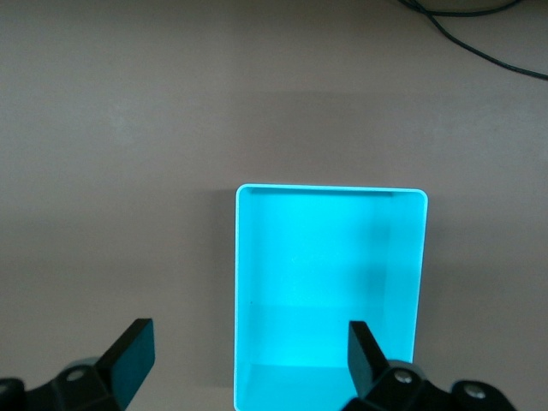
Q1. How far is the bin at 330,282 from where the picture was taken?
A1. 53.1 centimeters

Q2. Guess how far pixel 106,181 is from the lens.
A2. 51.8 centimeters

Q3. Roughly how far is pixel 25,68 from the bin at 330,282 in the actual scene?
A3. 57.4 centimeters

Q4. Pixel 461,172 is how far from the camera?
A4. 50.9 centimeters

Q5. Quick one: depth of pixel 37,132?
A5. 51.0 centimeters

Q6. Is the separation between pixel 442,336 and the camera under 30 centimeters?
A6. No

